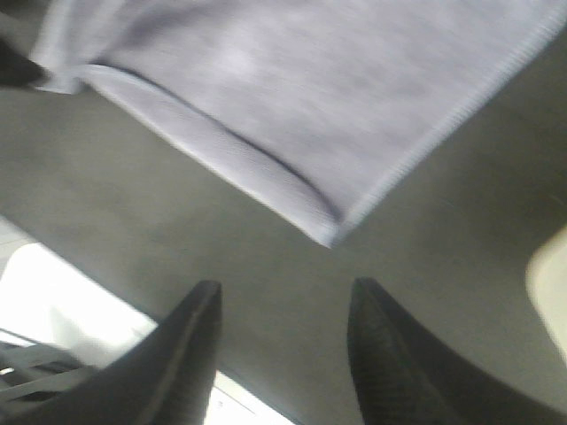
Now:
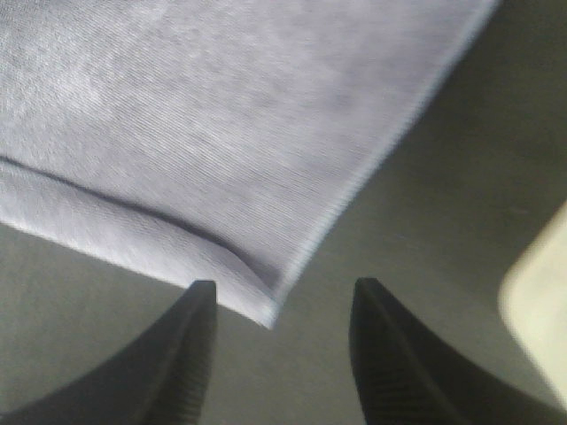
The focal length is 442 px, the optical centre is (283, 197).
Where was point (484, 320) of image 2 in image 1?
[513, 293]
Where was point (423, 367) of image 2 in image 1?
on the gripper
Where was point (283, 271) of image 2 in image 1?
[345, 213]
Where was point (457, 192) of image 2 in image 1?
[501, 175]
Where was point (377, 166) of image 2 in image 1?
[437, 143]
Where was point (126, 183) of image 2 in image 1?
[254, 127]
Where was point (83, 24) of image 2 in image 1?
[253, 19]
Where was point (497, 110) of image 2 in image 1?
[542, 112]
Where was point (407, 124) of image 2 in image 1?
[466, 114]
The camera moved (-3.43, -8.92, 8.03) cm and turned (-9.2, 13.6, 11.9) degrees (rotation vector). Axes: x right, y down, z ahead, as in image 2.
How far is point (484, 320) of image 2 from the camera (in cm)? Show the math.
In image 1: (513, 293)
Lens distortion: small
With the camera's turn undone = (513, 293) rotated by (9.2, -13.6, -11.9) degrees = (397, 182)
Disparity in y = 182 - 320 = -138 px
Pixels from centre = 182 - 197 = -15 px
Depth = (focal length × move down - pixels from centre × move ahead) / disparity = (442 × (-8.92) - (-15) × 8.03) / (-138) = (-3942.64 - (-120.45)) / (-138) = -3822.19 / (-138) = 27.7 cm
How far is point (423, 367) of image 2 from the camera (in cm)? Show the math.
In image 1: it moves with the camera, so can't triangulate
Depth by eye ≈ 7.6 cm
